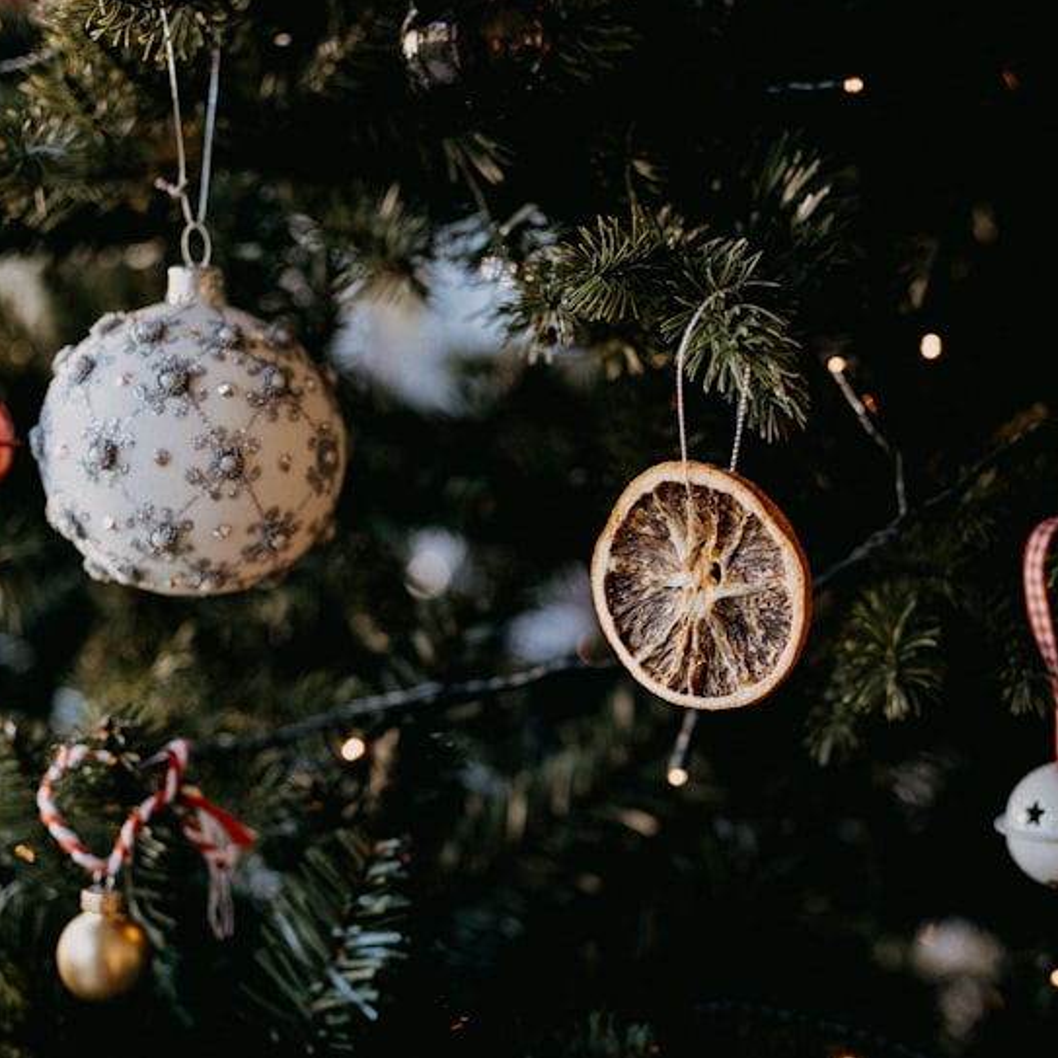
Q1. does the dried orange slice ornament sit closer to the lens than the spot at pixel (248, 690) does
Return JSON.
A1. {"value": true}

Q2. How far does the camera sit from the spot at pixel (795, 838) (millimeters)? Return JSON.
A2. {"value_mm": 704}

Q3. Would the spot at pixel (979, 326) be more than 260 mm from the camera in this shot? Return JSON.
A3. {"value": true}

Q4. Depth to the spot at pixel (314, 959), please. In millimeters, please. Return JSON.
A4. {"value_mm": 566}

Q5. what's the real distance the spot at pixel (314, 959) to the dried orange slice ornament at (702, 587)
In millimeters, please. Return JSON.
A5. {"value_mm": 148}

